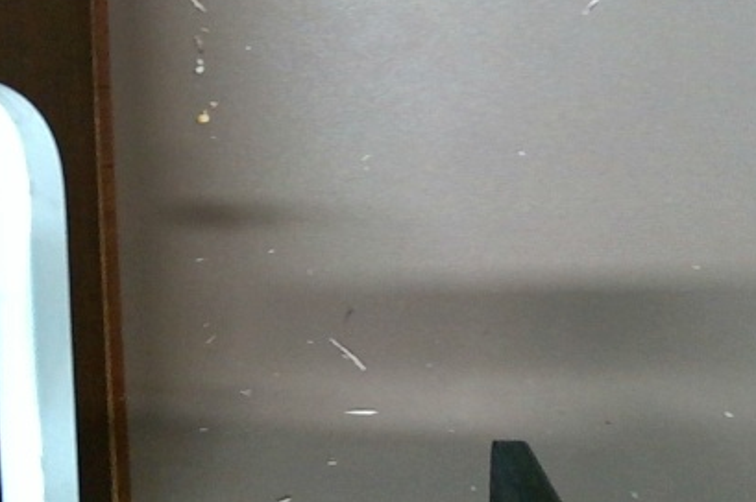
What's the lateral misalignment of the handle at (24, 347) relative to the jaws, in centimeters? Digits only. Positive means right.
-3.7
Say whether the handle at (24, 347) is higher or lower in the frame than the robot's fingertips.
higher
